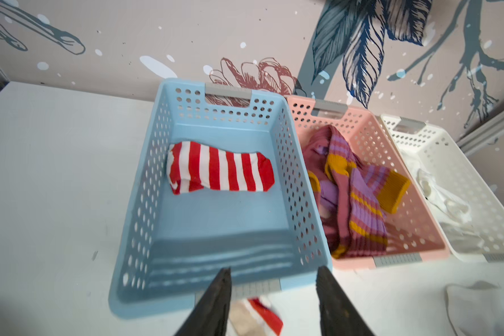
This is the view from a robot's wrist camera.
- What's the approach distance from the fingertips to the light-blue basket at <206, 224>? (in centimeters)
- 15.2cm forward.
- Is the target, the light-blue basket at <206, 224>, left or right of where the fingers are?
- Left for the light-blue basket at <206, 224>.
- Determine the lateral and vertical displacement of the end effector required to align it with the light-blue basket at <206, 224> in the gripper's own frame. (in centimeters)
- The gripper should go 9.5cm left and 11.0cm down.
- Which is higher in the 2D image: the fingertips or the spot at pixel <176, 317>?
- The fingertips are higher in the 2D image.
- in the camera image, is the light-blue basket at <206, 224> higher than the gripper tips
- Yes.
